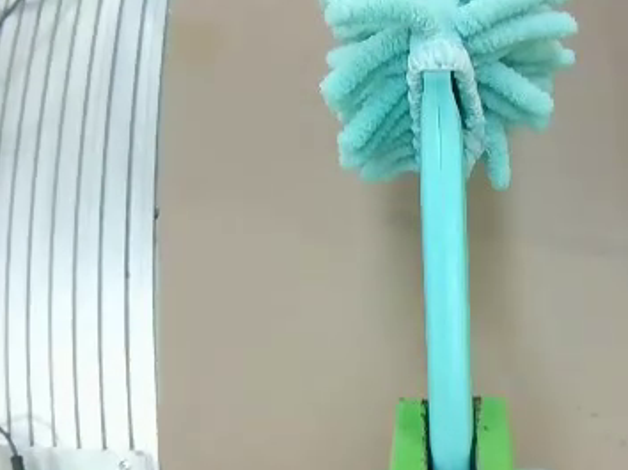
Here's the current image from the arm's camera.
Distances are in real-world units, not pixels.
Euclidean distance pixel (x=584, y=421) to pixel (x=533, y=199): 142 millimeters
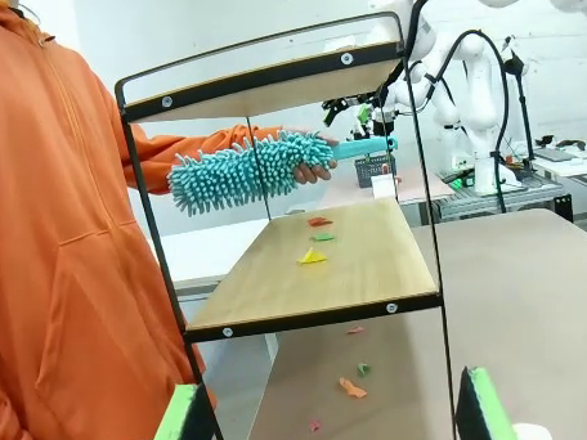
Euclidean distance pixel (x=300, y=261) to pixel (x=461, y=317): 282 millimeters
